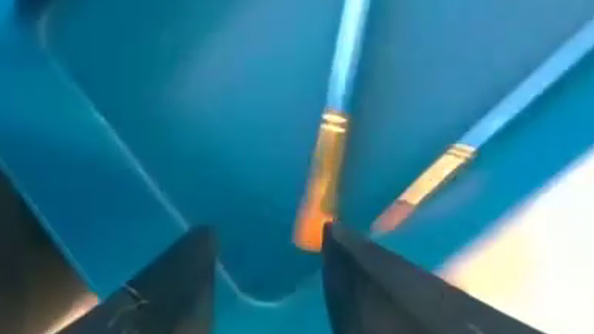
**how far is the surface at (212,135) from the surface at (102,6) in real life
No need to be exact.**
~0.08 meters

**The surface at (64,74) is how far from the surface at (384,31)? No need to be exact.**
~0.14 meters

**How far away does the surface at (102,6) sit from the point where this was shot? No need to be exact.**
~0.21 meters

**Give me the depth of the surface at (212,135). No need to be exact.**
~0.20 meters

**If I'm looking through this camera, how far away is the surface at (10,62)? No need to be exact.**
~0.18 meters

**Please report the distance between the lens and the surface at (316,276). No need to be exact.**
~0.20 meters

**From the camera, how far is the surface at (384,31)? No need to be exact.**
~0.19 meters

